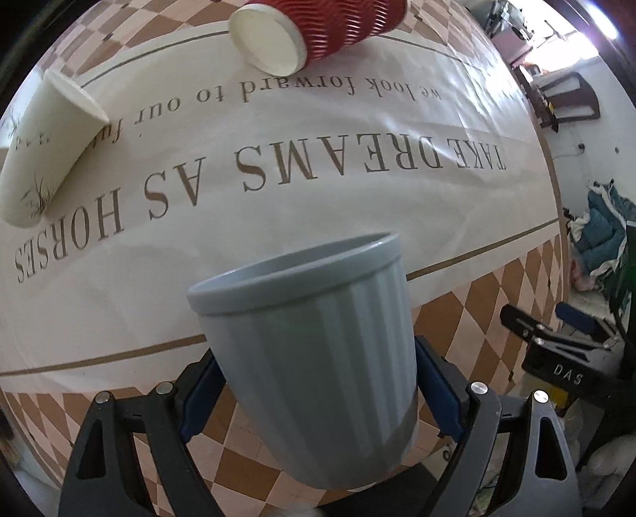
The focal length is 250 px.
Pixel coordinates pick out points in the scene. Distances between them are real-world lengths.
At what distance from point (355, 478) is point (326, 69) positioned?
0.826ft

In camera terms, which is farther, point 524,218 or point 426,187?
point 524,218

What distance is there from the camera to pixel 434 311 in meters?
0.173

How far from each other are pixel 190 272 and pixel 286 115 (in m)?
0.117

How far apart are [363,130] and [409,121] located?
0.048 m

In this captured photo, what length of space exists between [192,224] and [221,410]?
122 mm

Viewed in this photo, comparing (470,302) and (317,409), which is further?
(470,302)

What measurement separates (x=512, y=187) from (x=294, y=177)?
245 millimetres

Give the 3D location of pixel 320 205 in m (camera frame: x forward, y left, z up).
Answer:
(0.147, -0.002, 0.040)

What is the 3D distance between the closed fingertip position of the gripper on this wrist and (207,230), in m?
0.086

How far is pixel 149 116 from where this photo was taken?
4.47 inches

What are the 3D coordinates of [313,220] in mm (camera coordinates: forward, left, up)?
(146, 3, 29)

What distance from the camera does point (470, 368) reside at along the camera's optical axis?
0.191m

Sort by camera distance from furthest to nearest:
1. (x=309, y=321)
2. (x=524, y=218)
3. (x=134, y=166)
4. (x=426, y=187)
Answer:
(x=524, y=218) → (x=426, y=187) → (x=134, y=166) → (x=309, y=321)

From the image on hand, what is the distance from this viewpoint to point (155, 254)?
0.123 metres

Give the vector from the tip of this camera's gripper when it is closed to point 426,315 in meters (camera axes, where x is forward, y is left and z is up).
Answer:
(0.040, -0.082, 0.000)

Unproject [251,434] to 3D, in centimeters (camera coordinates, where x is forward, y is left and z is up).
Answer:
(14.1, 4.8, -11.7)

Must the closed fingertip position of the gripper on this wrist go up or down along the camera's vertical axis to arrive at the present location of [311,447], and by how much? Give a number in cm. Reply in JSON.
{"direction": "down", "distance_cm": 2.9}

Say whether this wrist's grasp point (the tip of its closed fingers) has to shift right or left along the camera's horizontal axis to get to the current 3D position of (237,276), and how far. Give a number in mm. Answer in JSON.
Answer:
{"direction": "left", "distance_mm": 39}

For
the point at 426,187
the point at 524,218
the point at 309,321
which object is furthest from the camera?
the point at 524,218

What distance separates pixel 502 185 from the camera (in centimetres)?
19.5

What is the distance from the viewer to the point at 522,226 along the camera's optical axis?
20.9cm

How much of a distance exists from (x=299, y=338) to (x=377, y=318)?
0.023 metres

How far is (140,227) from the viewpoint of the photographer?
0.119m

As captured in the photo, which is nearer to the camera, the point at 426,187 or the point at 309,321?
the point at 309,321

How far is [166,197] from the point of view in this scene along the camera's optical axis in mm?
123

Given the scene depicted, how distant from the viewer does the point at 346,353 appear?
0.213 ft
